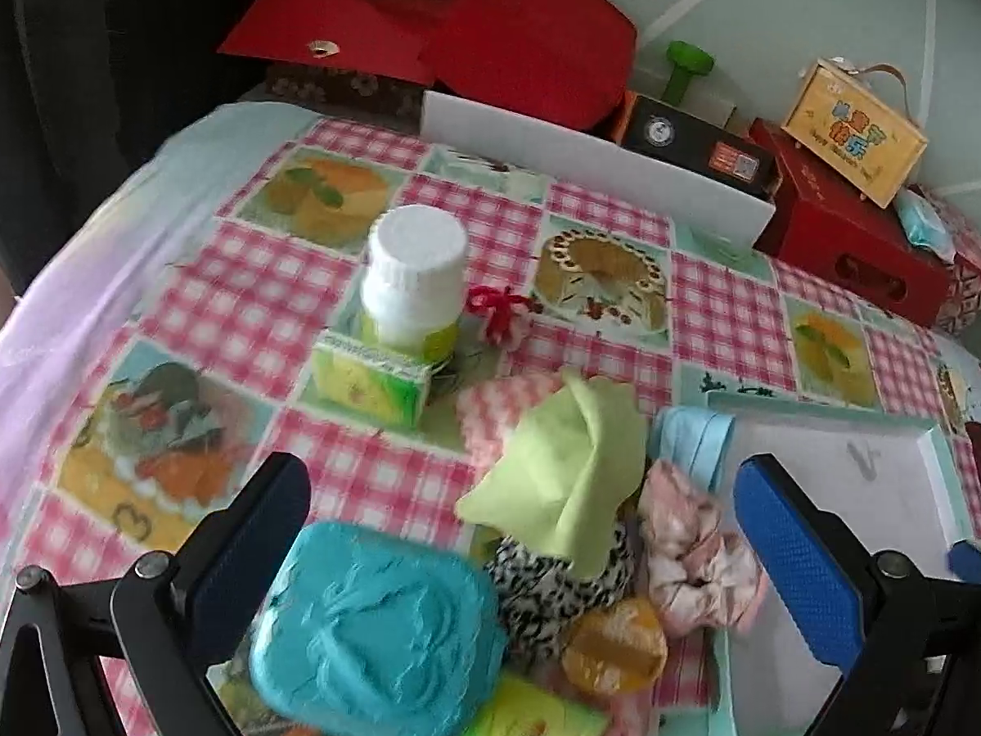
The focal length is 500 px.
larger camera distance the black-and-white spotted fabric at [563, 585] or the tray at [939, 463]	tray
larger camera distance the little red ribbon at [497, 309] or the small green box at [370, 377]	little red ribbon
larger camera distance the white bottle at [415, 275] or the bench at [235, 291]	bench
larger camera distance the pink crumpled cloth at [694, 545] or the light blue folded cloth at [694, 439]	light blue folded cloth
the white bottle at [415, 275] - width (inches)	2.1
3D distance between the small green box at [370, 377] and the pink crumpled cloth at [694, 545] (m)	0.187
